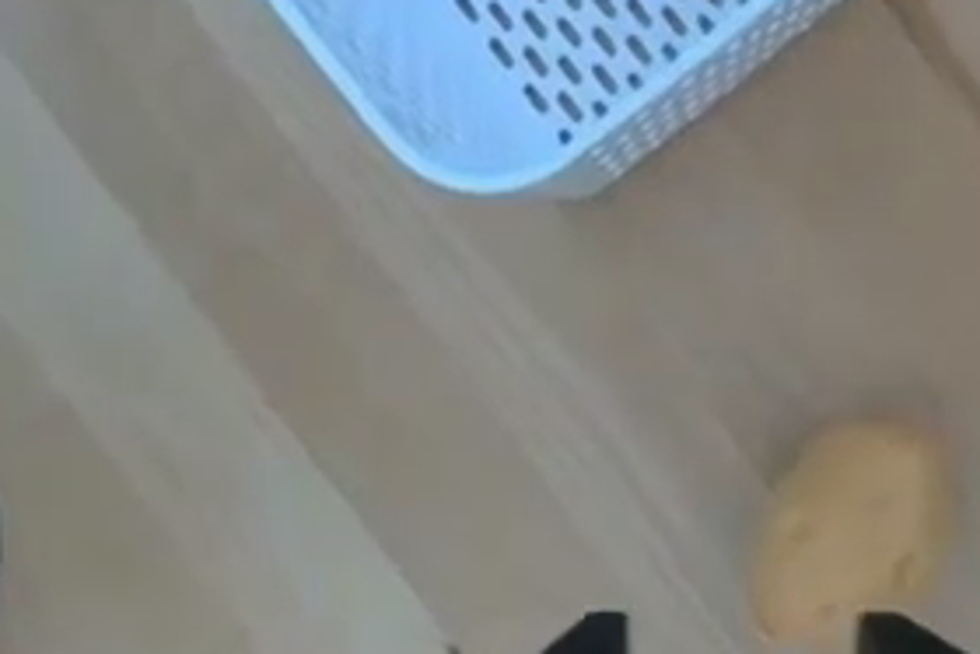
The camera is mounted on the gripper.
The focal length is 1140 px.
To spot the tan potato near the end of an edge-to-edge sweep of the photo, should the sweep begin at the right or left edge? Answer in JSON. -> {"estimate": "left"}
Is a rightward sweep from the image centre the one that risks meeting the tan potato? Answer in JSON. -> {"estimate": "yes"}
